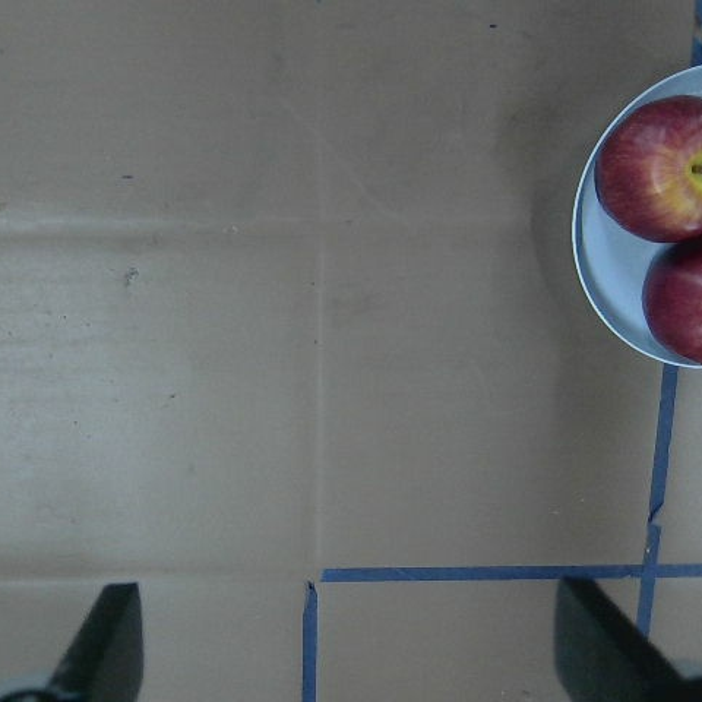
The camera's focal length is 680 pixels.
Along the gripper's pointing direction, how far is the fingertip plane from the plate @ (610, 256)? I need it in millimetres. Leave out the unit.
281
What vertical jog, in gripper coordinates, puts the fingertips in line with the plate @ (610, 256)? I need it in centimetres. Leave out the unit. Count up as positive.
+8.7
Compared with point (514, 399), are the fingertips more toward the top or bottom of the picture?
bottom
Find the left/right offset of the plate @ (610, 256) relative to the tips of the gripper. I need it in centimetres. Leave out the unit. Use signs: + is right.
+18.7
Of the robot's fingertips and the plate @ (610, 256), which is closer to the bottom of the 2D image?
the robot's fingertips
